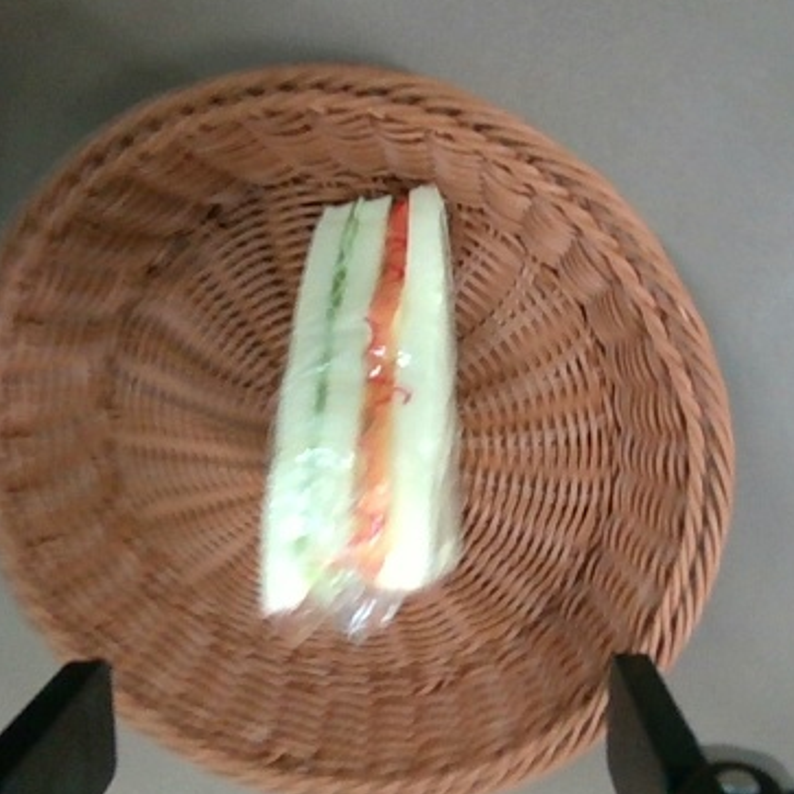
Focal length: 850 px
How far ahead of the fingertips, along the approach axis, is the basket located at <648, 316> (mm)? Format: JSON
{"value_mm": 128}
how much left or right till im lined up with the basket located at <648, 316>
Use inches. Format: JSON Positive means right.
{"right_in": 2.7}
